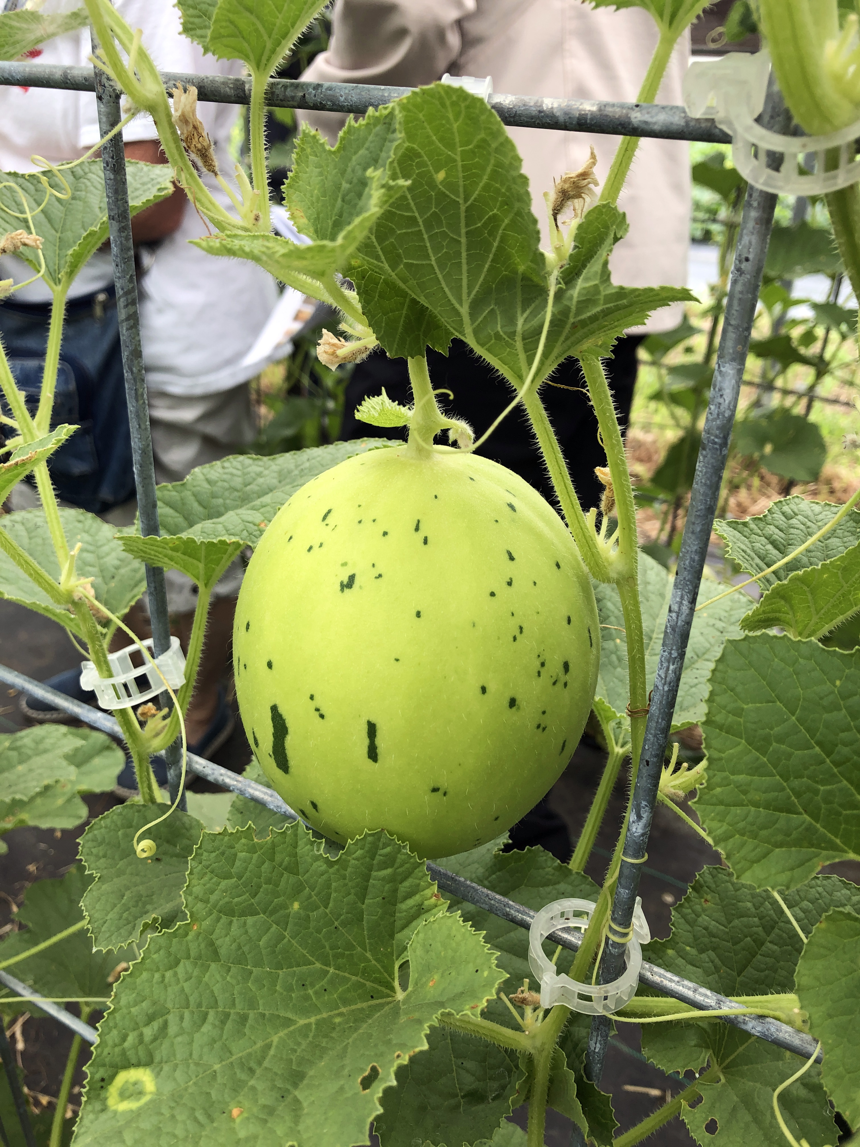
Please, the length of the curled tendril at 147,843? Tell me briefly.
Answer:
around 86 millimeters
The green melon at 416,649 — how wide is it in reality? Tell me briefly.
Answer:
Somewhere near 115 millimeters.
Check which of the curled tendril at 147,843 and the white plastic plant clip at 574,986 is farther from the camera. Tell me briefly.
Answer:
Looks like the curled tendril.
